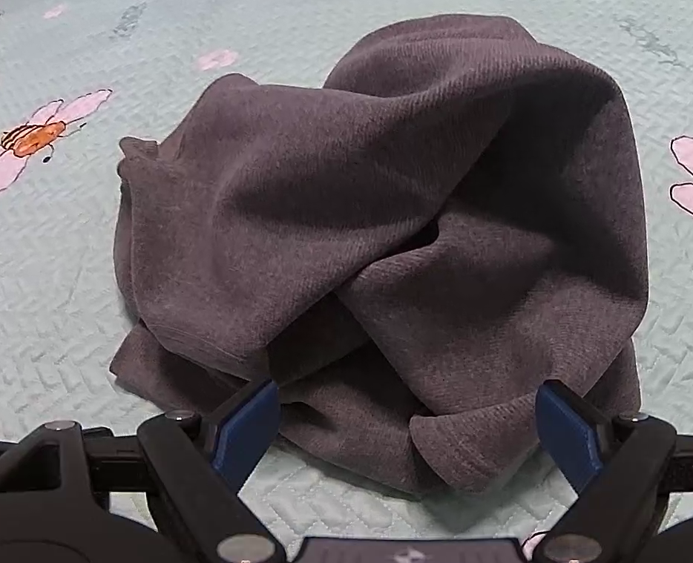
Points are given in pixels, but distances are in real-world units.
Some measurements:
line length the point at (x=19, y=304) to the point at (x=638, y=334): 45.4 centimetres
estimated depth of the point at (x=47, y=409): 33.0 centimetres
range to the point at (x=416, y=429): 25.0 centimetres
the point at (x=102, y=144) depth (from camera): 51.2 centimetres
